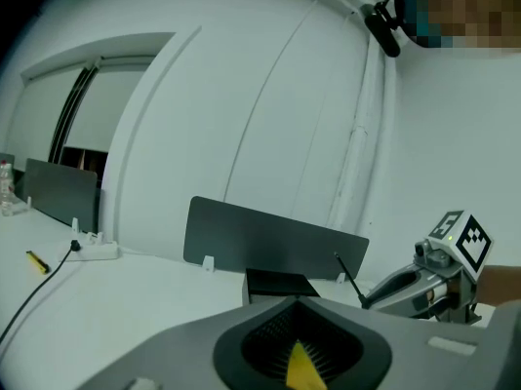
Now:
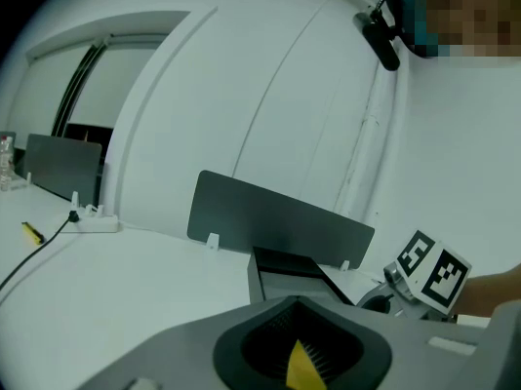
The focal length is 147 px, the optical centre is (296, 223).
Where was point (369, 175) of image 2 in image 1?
[361, 186]
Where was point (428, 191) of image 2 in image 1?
[422, 197]
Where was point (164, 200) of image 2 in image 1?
[160, 223]
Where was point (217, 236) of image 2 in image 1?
[212, 258]
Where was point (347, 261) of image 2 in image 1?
[343, 273]
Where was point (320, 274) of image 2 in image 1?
[312, 293]
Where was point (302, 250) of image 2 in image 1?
[297, 266]
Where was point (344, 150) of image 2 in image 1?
[334, 163]
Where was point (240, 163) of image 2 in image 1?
[231, 184]
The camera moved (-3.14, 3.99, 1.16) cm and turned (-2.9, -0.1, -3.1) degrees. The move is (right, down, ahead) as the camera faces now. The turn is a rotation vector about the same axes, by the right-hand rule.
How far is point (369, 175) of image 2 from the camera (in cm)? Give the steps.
Match in image 1: (361, 186)
Lens distortion: too large to triangulate
Depth ≈ 78.2 cm
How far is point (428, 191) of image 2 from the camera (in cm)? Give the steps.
Match in image 1: (422, 197)
Lens distortion: too large to triangulate
Depth ≈ 69.9 cm
